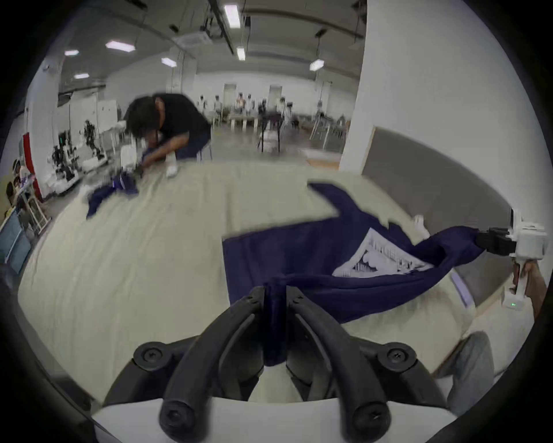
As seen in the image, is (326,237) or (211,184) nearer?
(326,237)

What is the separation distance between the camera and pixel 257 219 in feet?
1.622

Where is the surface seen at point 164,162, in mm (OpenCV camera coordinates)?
(-715, -382, 841)

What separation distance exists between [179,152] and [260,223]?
0.864 meters

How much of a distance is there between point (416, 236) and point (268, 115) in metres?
2.890

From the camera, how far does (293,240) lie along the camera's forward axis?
1.406 ft

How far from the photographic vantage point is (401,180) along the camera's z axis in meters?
0.726

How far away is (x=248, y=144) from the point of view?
11.122 feet

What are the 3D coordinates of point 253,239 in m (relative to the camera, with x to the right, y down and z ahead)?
(-0.058, 0.044, 0.407)

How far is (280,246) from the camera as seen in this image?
40.7cm

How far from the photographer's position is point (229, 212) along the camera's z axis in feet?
1.661

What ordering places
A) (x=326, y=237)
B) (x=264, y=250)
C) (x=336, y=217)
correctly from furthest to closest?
(x=336, y=217)
(x=326, y=237)
(x=264, y=250)

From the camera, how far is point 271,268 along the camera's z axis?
13.69 inches

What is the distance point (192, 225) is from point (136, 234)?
18.8 cm

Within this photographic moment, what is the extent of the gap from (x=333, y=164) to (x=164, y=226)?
9.633 feet

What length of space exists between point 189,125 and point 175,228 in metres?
0.857

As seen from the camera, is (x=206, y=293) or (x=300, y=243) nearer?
(x=206, y=293)

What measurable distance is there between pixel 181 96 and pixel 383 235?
1.350 metres

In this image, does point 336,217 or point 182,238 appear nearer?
point 182,238

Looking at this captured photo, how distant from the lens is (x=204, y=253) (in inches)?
14.52

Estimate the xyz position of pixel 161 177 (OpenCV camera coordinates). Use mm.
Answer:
(-569, -219, 662)

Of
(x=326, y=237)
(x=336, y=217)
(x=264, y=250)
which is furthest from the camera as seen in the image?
(x=336, y=217)

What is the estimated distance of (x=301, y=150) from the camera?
331.4 cm
